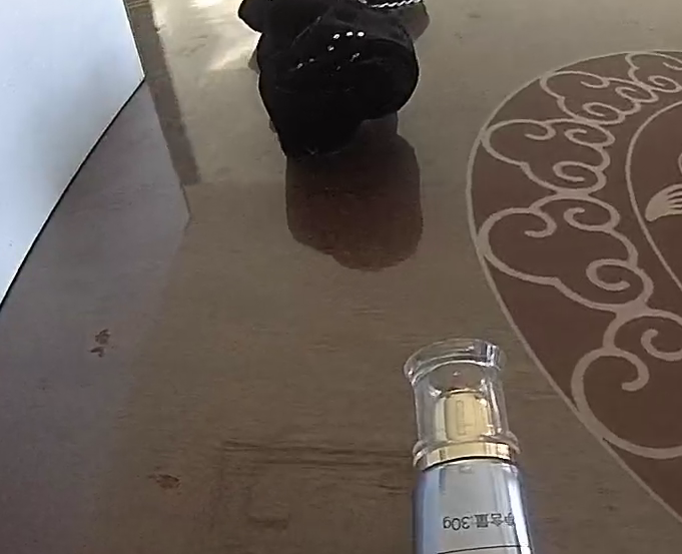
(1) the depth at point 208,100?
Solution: Roughly 284 mm
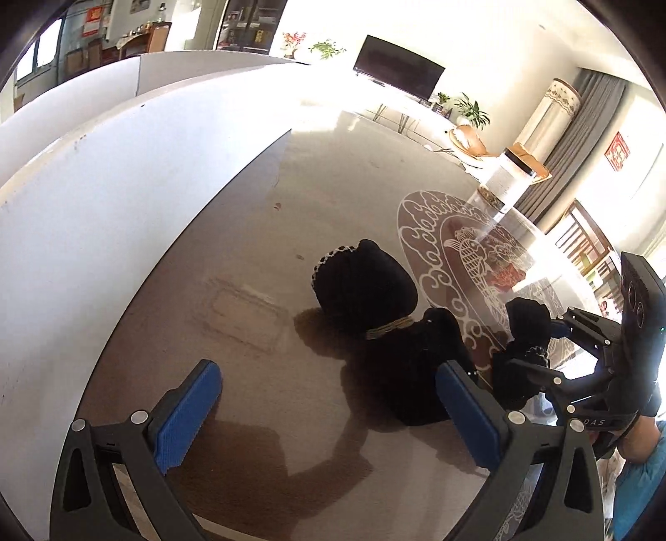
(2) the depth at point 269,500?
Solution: Roughly 85 mm
